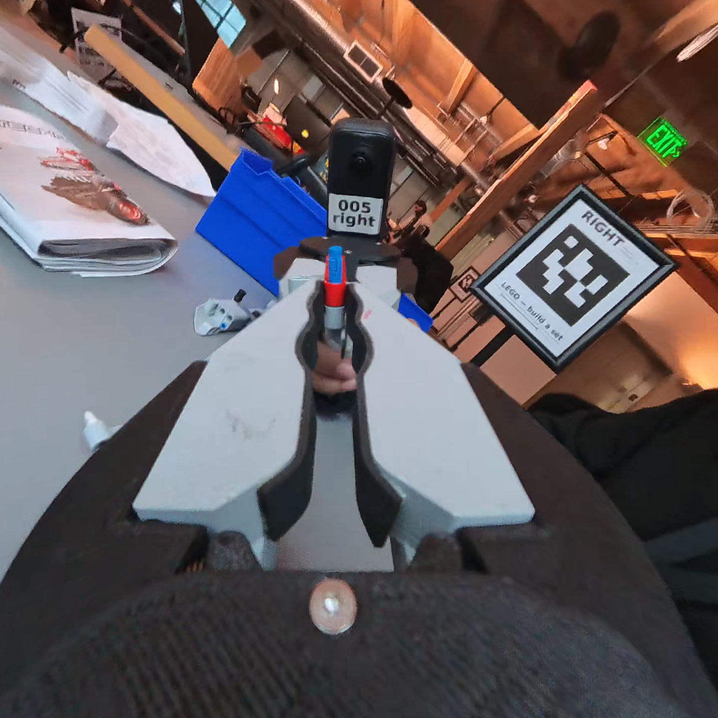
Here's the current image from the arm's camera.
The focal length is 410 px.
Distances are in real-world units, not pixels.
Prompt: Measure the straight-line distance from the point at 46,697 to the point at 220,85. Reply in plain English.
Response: That's roughly 45.1 inches.

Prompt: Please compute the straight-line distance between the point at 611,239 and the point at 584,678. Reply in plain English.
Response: ~37.1 inches

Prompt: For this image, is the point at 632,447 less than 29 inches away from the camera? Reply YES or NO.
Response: YES

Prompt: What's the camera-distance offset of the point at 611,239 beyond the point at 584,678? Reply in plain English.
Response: 30.1 inches, approximately.

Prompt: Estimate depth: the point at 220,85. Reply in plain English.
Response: 35.4 inches or so.

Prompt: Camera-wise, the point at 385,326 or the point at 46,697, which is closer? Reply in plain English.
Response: The point at 46,697 is closest.

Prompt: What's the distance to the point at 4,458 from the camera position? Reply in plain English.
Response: 5.1 inches, roughly.

